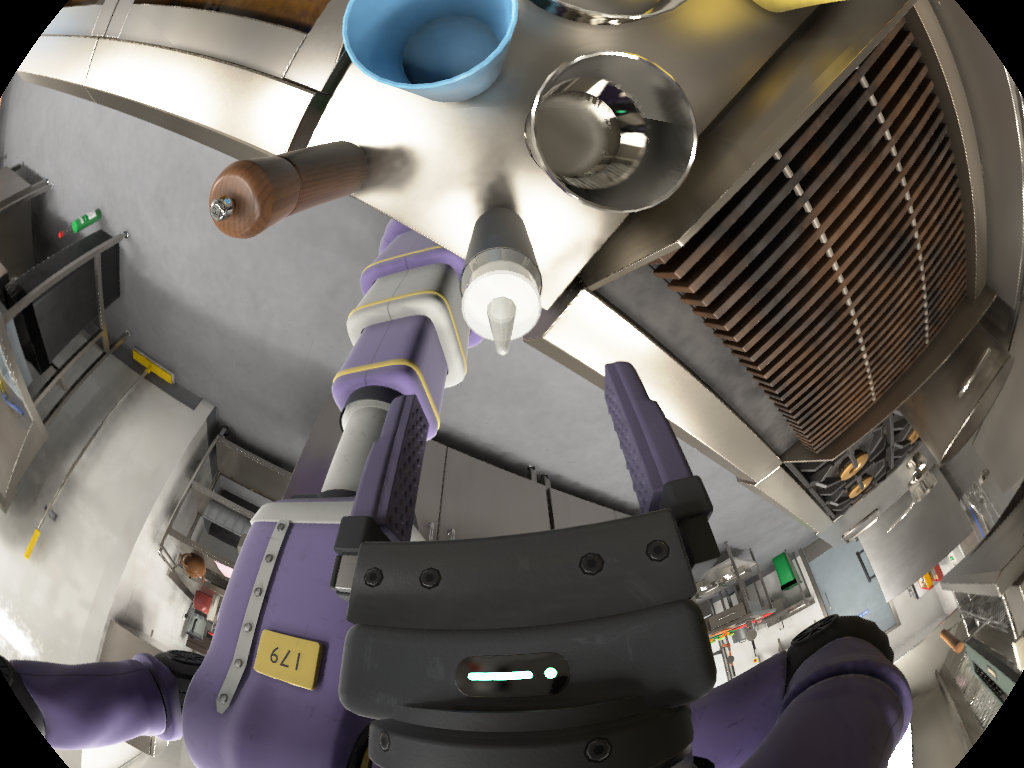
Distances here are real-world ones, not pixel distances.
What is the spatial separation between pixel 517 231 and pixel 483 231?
0.078 ft

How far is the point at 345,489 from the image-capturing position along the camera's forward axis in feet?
1.138

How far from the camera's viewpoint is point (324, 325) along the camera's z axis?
4.416ft

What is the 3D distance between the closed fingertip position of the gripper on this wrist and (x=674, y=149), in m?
0.193

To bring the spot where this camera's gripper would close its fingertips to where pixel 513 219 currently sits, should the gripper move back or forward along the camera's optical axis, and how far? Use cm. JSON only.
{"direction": "forward", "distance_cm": 13.2}

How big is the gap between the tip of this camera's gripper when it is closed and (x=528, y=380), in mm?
1444

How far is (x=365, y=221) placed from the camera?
1095 millimetres

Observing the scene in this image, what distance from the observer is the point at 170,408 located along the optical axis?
1.371 meters

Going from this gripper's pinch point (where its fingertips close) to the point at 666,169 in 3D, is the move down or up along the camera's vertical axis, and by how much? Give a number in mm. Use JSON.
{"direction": "up", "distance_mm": 144}

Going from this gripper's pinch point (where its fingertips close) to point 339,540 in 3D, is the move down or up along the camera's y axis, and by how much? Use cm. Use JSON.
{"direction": "down", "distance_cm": 3.7}

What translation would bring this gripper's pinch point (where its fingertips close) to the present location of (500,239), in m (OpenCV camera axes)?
(-0.007, -0.093, 0.073)

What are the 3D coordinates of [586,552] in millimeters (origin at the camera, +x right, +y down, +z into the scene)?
(14, 32, 61)

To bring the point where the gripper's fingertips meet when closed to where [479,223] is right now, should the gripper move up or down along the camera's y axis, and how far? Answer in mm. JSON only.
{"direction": "up", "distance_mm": 135}

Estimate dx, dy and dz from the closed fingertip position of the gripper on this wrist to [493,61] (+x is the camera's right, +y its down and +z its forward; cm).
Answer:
(-1.0, -18.8, 1.1)

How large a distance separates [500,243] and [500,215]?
87 mm

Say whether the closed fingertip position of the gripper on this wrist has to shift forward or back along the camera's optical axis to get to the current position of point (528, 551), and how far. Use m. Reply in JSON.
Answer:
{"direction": "back", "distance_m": 0.067}

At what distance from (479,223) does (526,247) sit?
8.1 cm

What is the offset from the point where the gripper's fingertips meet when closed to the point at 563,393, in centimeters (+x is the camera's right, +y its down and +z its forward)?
(23.9, 4.0, 149.8)

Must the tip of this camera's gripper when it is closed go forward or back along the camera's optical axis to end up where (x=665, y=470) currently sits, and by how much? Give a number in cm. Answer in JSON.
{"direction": "back", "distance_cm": 4.8}

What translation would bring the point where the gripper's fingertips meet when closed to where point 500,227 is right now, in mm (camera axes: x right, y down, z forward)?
(-8, -113, 99)
